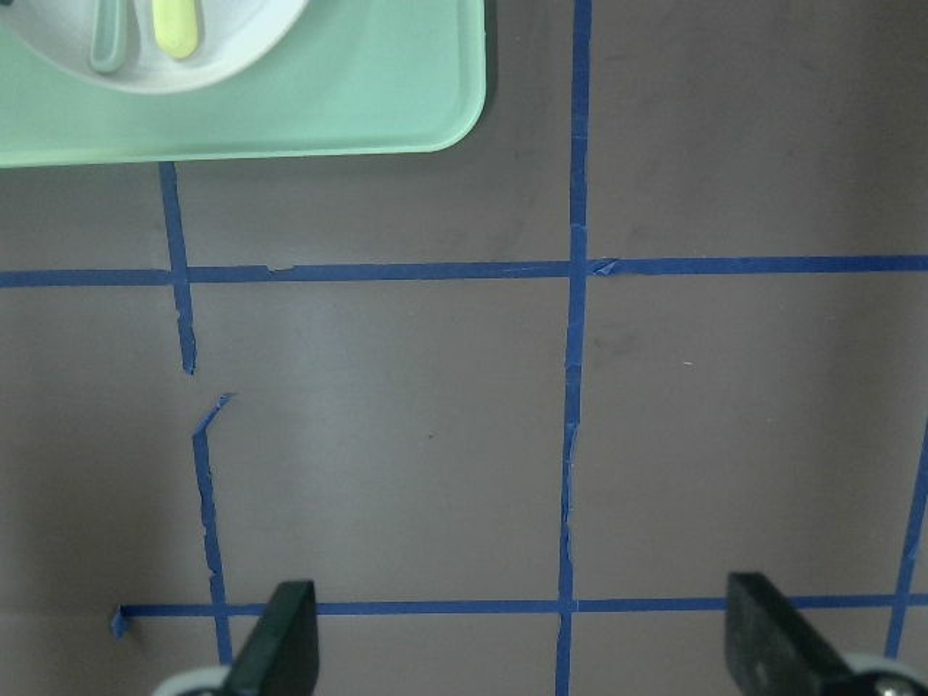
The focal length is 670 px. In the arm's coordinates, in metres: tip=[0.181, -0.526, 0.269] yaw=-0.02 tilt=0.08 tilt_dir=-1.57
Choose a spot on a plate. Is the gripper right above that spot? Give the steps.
Plate: pixel (239, 29)
Spot straight below the gripper: (488, 361)
Error right in the picture ≈ -0.135 m
Error up in the picture ≈ 0.195 m
Picture right, in the arm's axes = (cos(yaw), sin(yaw)) = (cos(-0.02), sin(-0.02)) = (1.000, -0.020)
Picture up, in the arm's axes = (-sin(yaw), cos(yaw)) = (0.020, 1.000)
Move = error right × picture right + error up × picture up = -0.135 × (1.000, -0.020) + 0.195 × (0.020, 1.000) = (-0.131, 0.198) m
Target = tip + move = (0.181, -0.526) + (-0.131, 0.198) = (0.050, -0.328) m
Length of the move = √((-0.131)² + 0.198²) = 0.237 m
Lined up (within 0.02 m)? 0.237 ≥ 0.02, so no
